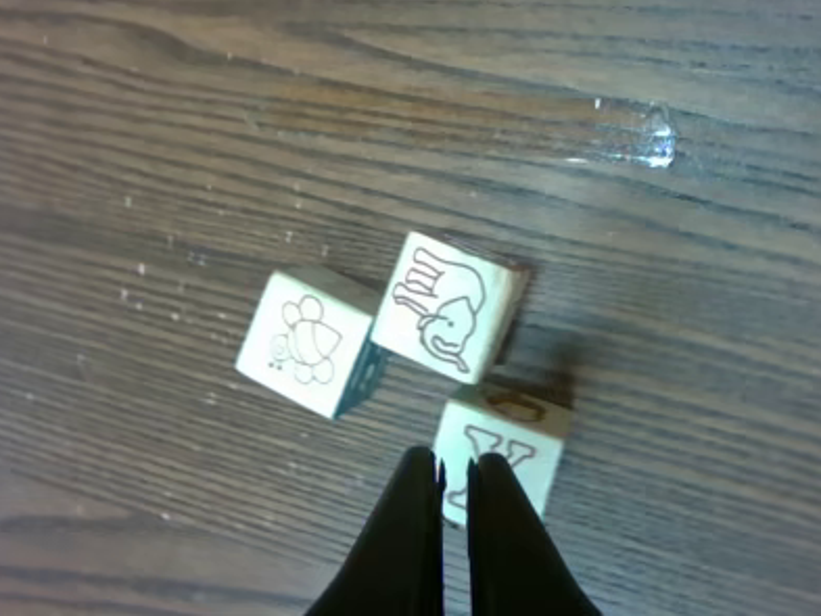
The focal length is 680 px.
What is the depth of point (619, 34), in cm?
19.0
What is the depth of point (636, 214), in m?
0.188
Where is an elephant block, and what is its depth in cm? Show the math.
Position in the image: (452, 305)
Edge pixels: (389, 284), (508, 330)
Size in pixels = √((508 - 389)² + (330 - 284)²) = 128 px
Actual size ≈ 3.2 cm
Distance = focal length × actual size / size in pixels = 680 × 3.2 / 128 = 17.0 cm
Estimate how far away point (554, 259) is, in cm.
19.3
